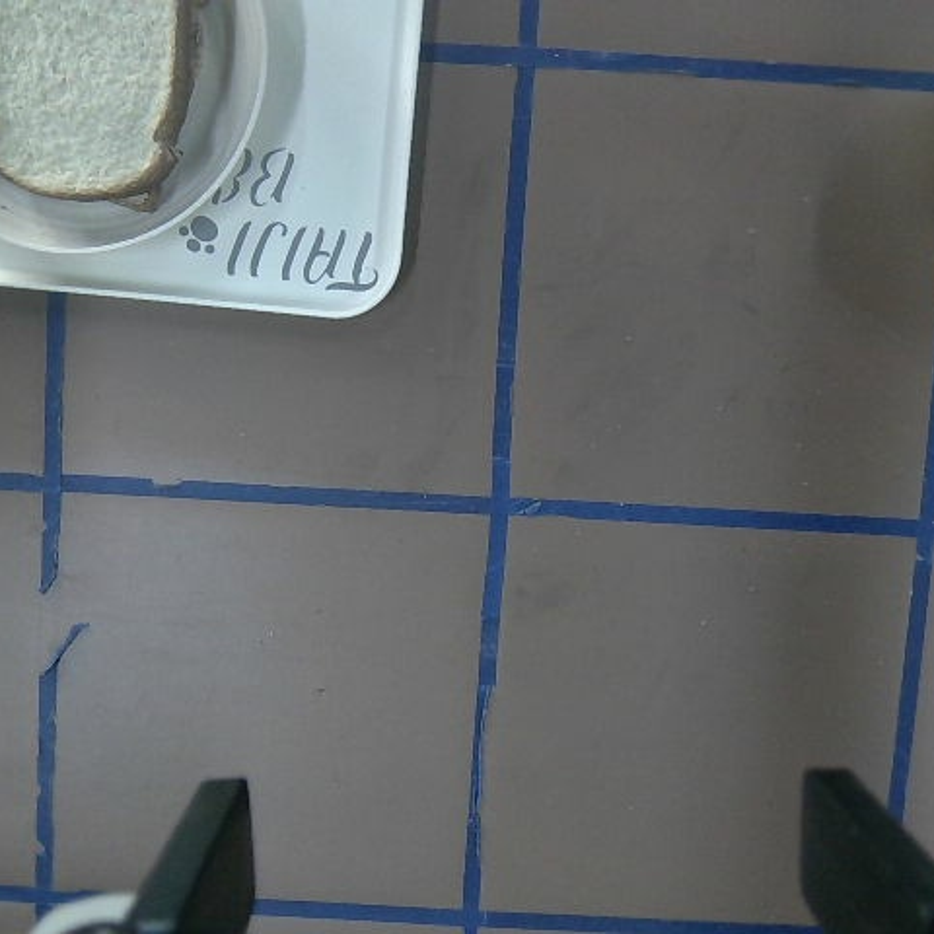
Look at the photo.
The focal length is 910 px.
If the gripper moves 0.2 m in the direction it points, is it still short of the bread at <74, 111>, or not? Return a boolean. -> true
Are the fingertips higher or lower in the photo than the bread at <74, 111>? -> lower
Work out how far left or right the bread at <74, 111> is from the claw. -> left by 7.8 in
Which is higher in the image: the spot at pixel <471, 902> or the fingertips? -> the fingertips
